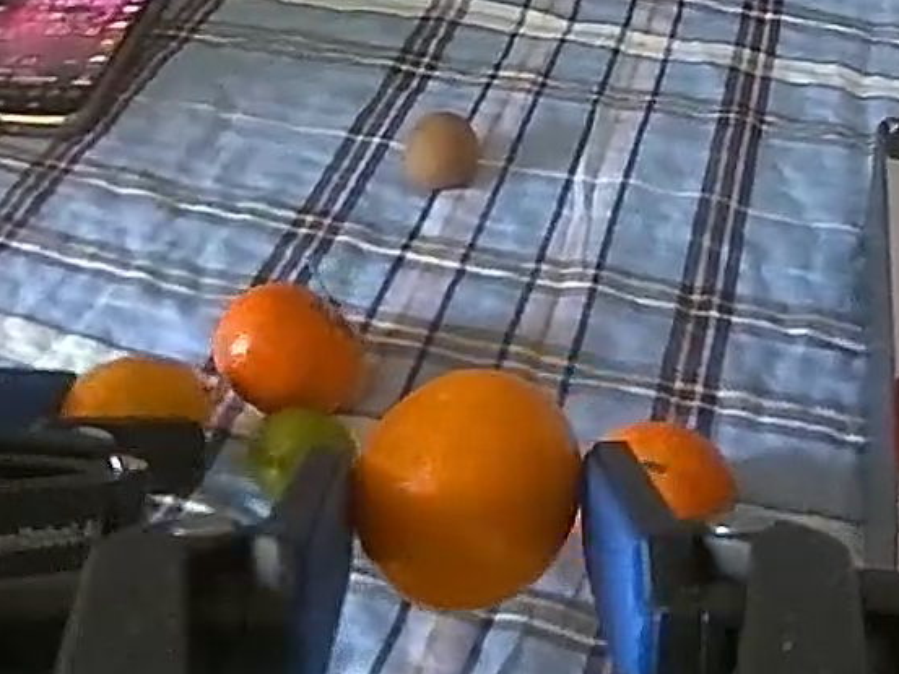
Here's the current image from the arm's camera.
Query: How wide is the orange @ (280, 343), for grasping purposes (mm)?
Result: 40
